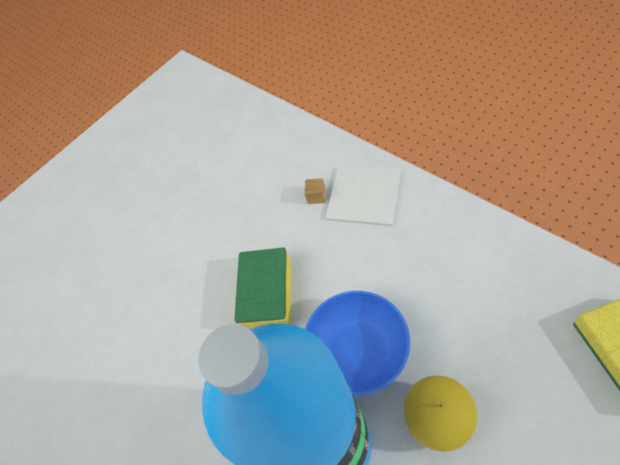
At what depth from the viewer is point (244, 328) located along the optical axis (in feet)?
0.75

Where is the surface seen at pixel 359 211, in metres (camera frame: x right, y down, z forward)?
(0.063, -0.026, 0.616)

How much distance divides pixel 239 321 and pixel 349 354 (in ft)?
0.42

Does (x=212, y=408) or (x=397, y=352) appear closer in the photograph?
(x=212, y=408)

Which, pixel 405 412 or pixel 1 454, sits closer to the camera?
pixel 405 412

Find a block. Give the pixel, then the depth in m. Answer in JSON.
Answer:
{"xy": [315, 191], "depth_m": 0.623}

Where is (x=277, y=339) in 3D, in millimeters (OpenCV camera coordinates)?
(-18, 60, 265)

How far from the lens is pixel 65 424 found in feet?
1.80

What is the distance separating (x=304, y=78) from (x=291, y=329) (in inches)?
73.63

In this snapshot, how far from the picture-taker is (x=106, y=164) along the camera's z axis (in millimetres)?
754

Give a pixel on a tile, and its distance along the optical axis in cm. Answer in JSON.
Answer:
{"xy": [364, 195], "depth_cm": 62.7}

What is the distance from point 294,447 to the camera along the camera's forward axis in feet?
0.85

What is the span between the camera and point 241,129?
0.74 meters

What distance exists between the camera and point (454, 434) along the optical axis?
42.1 centimetres

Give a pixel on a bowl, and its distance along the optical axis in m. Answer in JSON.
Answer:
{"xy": [363, 339], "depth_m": 0.531}

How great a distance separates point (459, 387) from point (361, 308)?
13.9cm

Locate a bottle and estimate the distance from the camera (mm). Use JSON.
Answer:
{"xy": [279, 399], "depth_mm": 245}

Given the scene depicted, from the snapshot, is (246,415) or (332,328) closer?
(246,415)

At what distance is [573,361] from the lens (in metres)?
0.48

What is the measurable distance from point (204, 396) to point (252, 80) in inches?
77.08

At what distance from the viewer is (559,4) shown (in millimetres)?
1969
